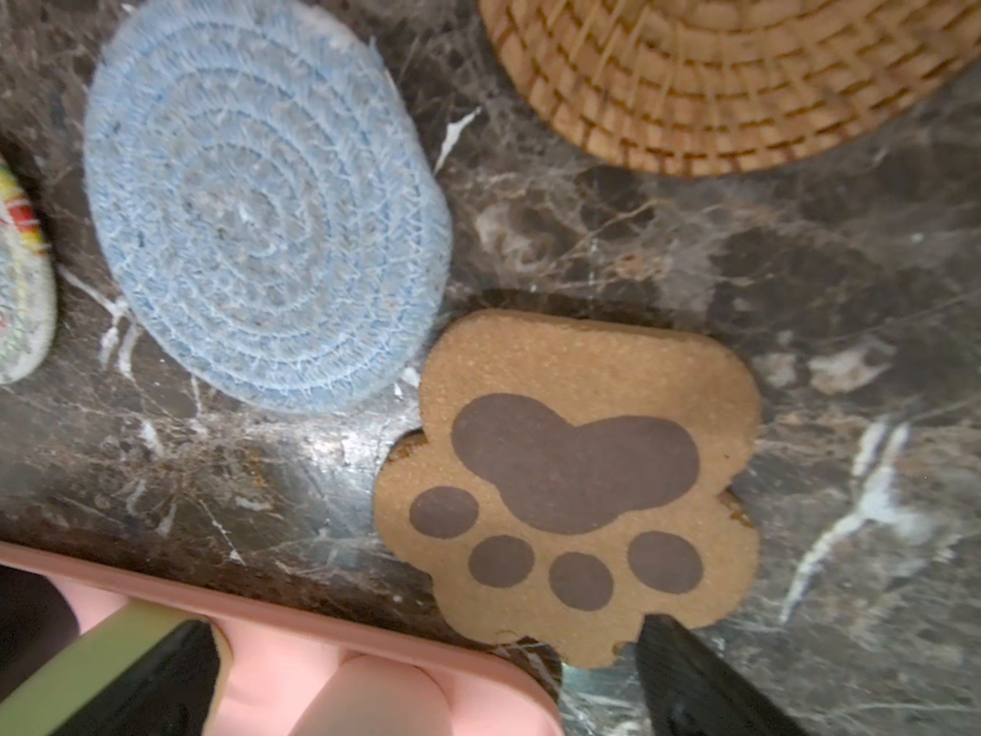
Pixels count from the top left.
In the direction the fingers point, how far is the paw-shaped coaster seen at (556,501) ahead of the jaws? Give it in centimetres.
4.6cm
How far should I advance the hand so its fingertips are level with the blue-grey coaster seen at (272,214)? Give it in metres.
0.063m
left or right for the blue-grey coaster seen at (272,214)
Left
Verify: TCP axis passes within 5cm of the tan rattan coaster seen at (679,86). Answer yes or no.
No
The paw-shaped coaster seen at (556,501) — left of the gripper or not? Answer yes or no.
No
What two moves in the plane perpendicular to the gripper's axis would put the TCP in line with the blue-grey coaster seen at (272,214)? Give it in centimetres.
Left: 4.2cm, up: 7.4cm
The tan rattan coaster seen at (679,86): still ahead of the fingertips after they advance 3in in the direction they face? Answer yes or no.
No
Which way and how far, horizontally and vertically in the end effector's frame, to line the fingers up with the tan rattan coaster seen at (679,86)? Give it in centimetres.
Right: 5.1cm, up: 10.0cm
